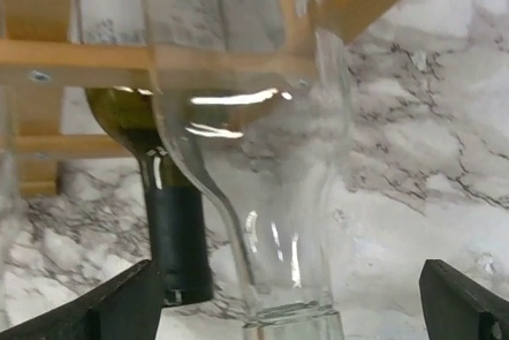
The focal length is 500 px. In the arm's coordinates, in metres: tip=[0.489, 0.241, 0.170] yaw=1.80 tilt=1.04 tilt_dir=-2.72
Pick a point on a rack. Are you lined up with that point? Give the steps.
Rack: at (32, 62)
Spot straight below the gripper: (295, 270)
Error right in the image ≈ -0.085 m
Error up in the image ≈ 0.069 m
Image right, in the arm's axes = (cos(yaw), sin(yaw)) = (cos(1.80), sin(1.80)) = (-0.227, 0.974)
Image up, in the arm's axes = (-sin(yaw), cos(yaw)) = (-0.974, -0.227)
Move = error right · image right + error up · image up = -0.085 · (-0.227, 0.974) + 0.069 · (-0.974, -0.227) = (-0.048, -0.098) m
Target = tip + move = (0.489, 0.241) + (-0.048, -0.098) = (0.441, 0.143) m
Length of the move = √((-0.048)² + (-0.098)²) = 0.109 m
Lined up (within 0.02 m)? 0.109 ≥ 0.02, so no
